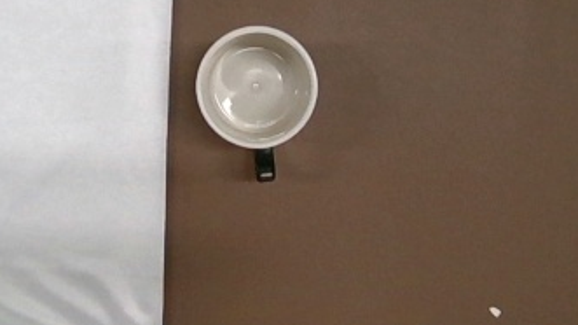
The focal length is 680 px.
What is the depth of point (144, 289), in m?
0.610
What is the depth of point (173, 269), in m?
0.611
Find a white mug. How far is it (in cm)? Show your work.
Position in the image: (257, 77)
Edge pixels: (216, 42), (296, 131)
Size in the image = sqrt((296 - 216)^2 + (131 - 42)^2) = 120 px
Real size: about 10.2 cm
Depth = focal length * real size / size in the image = 680 * 10.2 / 120 = 57.8 cm
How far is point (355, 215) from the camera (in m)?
0.606
